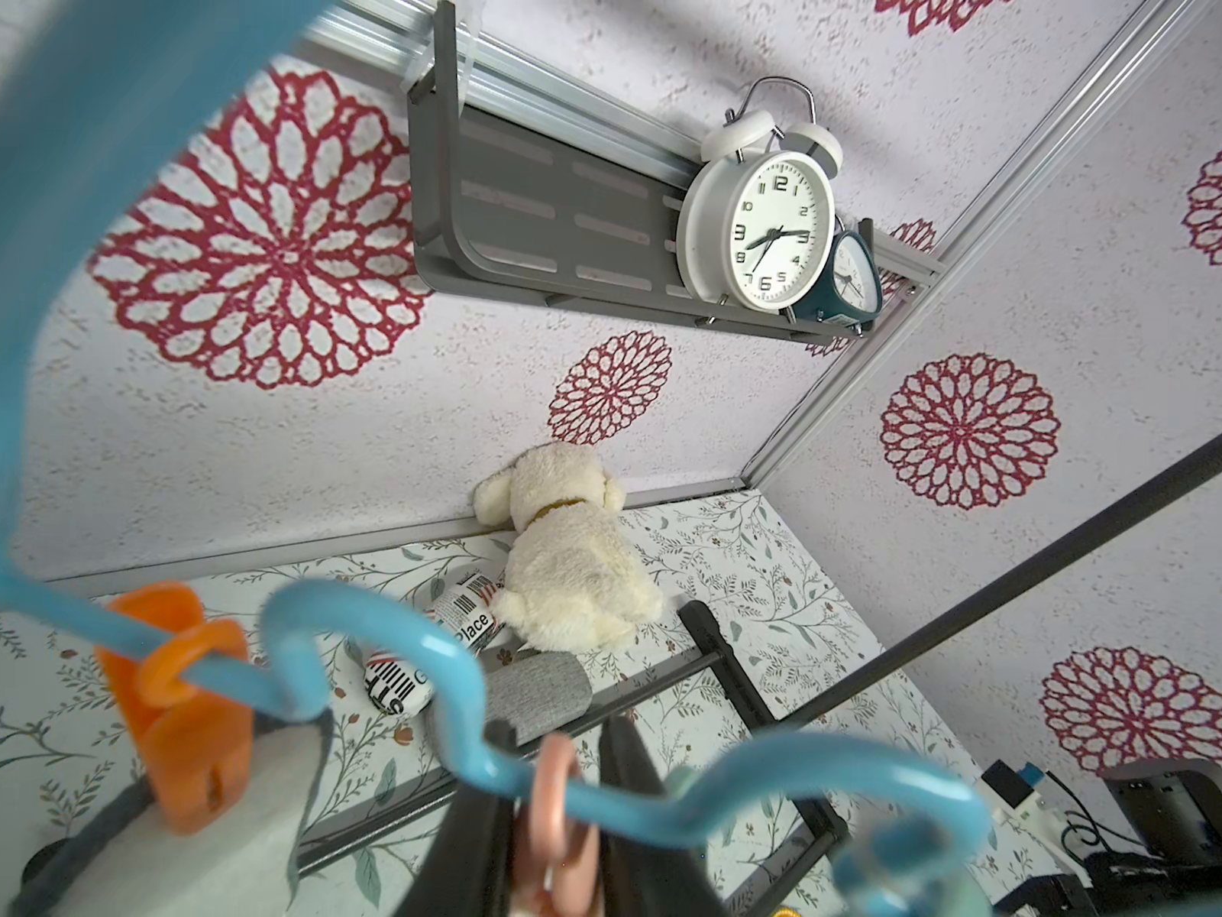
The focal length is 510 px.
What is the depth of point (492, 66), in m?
0.296
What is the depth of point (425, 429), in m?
0.519
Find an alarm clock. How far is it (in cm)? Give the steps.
Location: (755, 224)
Opposite edges: (741, 304), (774, 126)
Size in the image = sqrt((774 - 741)**2 + (304 - 126)**2) = 181 px
Actual size ~ 13.2 cm
Distance = focal length * actual size / size in the image = 510 * 13.2 / 181 = 37.2 cm
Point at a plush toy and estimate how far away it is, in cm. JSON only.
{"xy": [577, 594], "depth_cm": 48.3}
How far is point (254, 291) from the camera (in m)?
0.346
